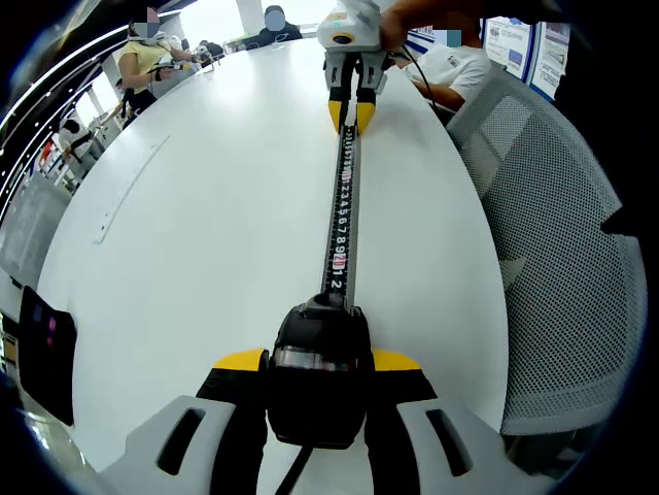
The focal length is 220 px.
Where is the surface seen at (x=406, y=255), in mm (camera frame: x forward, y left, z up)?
(188, -74, -4)

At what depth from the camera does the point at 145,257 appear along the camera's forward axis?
0.687ft

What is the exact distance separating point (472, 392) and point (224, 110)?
0.615 m

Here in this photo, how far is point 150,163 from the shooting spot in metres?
0.322

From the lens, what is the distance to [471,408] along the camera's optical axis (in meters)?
0.117

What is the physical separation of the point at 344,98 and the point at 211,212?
0.757 ft

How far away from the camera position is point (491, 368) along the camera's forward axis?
5.12 inches

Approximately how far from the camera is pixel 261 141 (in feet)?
0.949

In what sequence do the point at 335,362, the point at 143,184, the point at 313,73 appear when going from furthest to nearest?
1. the point at 313,73
2. the point at 143,184
3. the point at 335,362

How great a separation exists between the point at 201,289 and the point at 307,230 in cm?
11.9

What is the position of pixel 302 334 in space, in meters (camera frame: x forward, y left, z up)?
(0.084, 0.009, -0.034)

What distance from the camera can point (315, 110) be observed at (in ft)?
1.070

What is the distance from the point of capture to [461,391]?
0.415ft

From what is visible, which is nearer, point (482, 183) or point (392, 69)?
point (482, 183)

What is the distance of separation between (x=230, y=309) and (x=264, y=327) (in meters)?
0.036

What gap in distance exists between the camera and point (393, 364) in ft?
0.290

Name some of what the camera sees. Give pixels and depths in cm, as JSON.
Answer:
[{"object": "tape measure case", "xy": [320, 397], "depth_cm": 6.9}]
